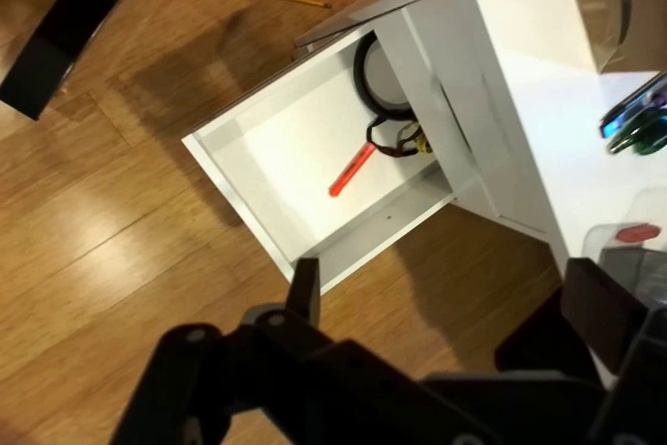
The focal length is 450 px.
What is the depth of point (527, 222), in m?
0.604
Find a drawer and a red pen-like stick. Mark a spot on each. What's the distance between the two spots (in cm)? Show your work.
Drawer: at (273, 149), depth ≈ 77.4 cm
Red pen-like stick: at (369, 147), depth ≈ 82.5 cm
Offset in the image plane ≈ 16.6 cm
Depth offset = 82.5 - 77.4 = 5.1 cm
Straight-line distance = sqrt(offset in the image plane^2 + depth offset^2) = sqrt(16.6^2 + 5.1^2) = 17.4 cm
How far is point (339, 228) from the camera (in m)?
0.854
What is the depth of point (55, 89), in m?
0.817
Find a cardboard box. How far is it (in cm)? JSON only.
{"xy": [646, 38], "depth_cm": 41.1}
